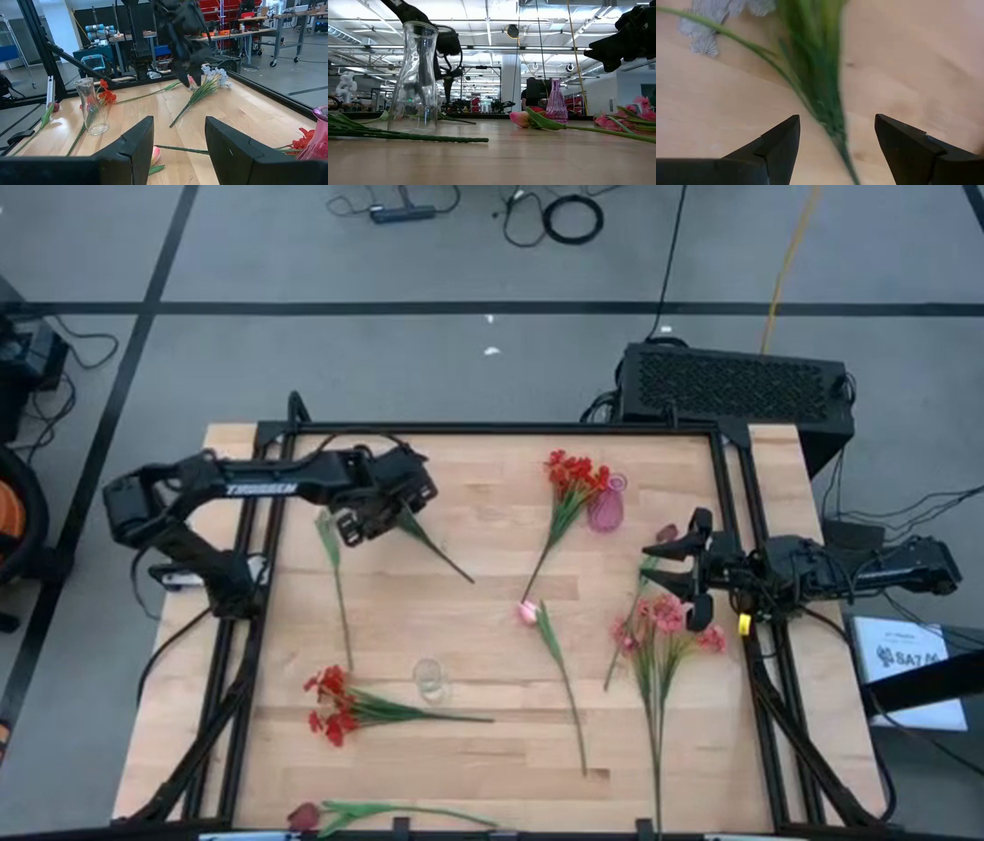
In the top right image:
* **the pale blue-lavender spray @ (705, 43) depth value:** 11.3 cm
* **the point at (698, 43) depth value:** 11.2 cm
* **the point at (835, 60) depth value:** 14.0 cm
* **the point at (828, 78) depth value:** 14.1 cm
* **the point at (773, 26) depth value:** 12.2 cm
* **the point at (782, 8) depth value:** 11.7 cm
